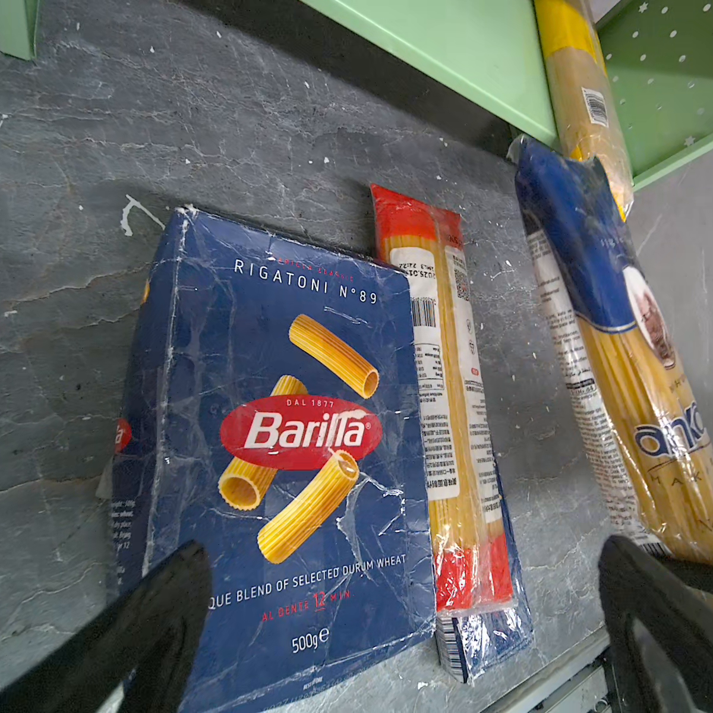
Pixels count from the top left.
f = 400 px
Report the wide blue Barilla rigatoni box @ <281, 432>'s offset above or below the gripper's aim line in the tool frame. 4.0 cm down.
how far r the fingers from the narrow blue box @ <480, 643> 22.9 cm.
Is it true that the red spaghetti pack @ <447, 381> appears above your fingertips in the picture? Yes.
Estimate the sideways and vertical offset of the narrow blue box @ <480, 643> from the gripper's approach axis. 5.1 cm right, 20.3 cm down.
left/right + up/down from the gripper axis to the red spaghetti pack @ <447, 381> 3.1 cm right, 6.0 cm down.
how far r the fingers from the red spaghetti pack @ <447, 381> 18.4 cm.
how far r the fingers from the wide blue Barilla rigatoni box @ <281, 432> 12.1 cm.
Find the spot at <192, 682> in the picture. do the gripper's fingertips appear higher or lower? Higher.
